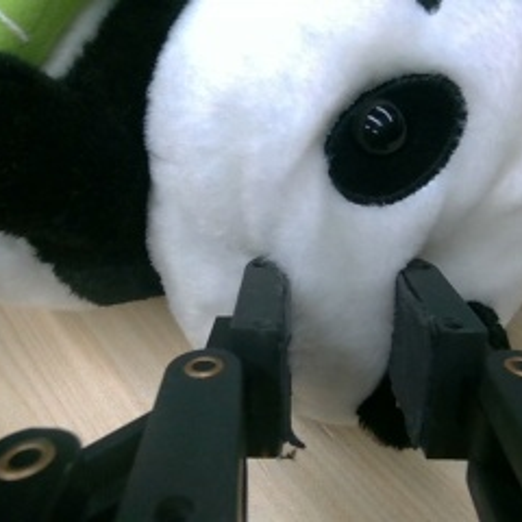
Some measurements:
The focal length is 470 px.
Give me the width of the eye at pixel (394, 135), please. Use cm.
3.5 centimeters
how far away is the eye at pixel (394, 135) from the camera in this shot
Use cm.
10.0 centimeters
